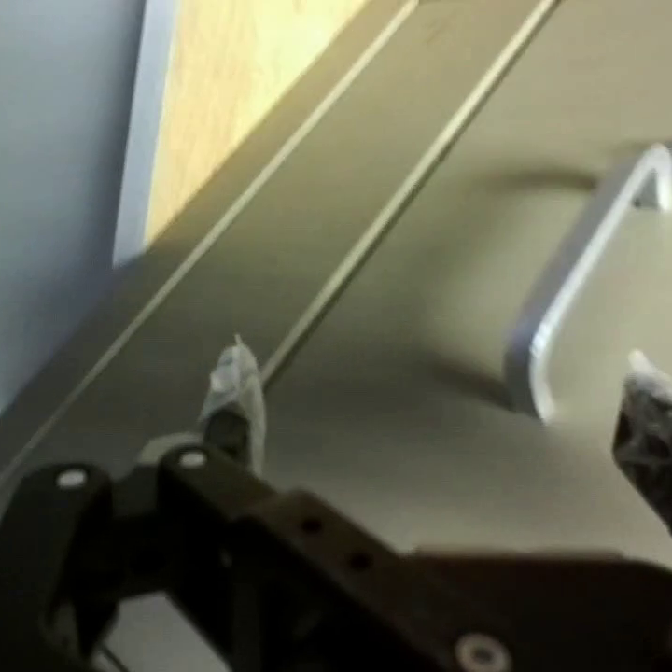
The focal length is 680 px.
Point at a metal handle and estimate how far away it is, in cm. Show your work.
Pixel: (638, 185)
Edges: (511, 401), (667, 142)
Size in the image = sqrt((667 - 511)**2 + (401 - 142)**2) = 302 px
True size ~ 8.9 cm
Distance = focal length * true size / size in the image = 680 * 8.9 / 302 = 20.0 cm
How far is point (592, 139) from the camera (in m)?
0.246
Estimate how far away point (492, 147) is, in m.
0.268
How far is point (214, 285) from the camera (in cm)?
29.7
